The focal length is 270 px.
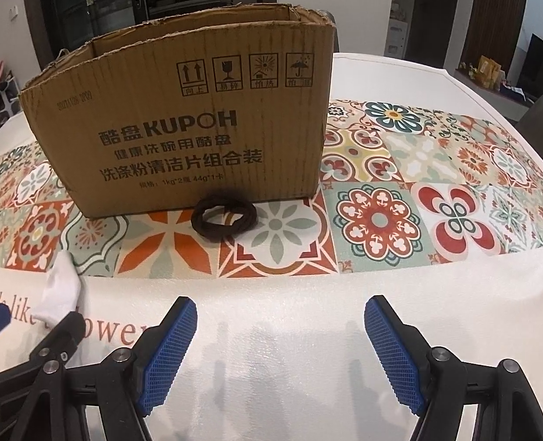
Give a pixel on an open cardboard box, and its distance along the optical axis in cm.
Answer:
(197, 135), 17.8 cm

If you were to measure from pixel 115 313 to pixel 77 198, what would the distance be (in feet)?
0.38

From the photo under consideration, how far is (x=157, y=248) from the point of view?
0.702ft

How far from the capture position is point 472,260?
0.637 ft

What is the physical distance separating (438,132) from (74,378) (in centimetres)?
45.5

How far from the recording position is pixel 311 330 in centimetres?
16.8

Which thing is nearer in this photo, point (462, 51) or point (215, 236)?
point (215, 236)

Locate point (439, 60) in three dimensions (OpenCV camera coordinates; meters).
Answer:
(1.760, -1.726, 2.086)

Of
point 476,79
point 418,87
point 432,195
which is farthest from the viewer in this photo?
point 476,79

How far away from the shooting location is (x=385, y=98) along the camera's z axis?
39.8 cm

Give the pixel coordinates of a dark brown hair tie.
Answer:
[225,220]

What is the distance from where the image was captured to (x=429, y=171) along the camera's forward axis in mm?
273

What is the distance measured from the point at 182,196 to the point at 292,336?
0.14 meters

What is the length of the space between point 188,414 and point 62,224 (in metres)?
0.24

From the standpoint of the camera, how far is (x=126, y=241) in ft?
0.72

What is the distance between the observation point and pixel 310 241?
21.5cm

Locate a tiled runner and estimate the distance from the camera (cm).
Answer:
[408,206], 23.8 cm

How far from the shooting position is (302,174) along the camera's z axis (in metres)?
0.22

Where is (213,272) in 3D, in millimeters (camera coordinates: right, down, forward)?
(-44, 39, 199)

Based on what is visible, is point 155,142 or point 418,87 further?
point 418,87
